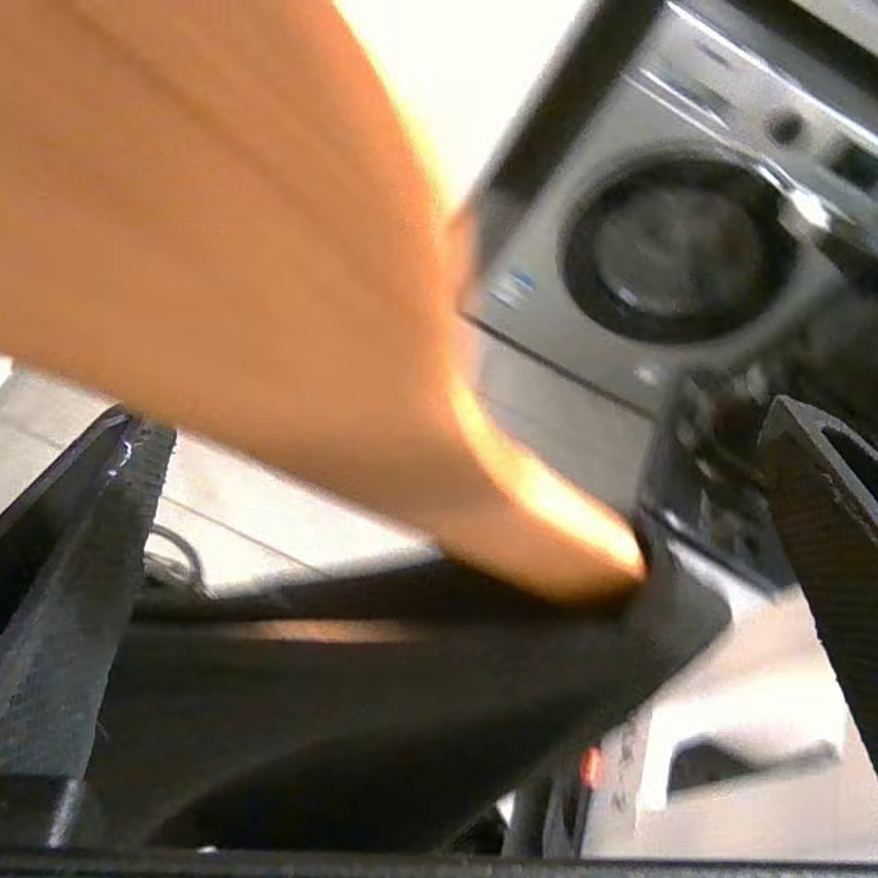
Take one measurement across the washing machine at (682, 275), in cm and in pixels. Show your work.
True span ≈ 75.2 cm
Endpoints: (602, 393), (827, 65)
Span in the image = √((827 − 602)² + (393 − 65)²) = 398 px
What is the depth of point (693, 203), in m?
1.364
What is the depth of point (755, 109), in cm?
121.8
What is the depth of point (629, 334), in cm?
156.3
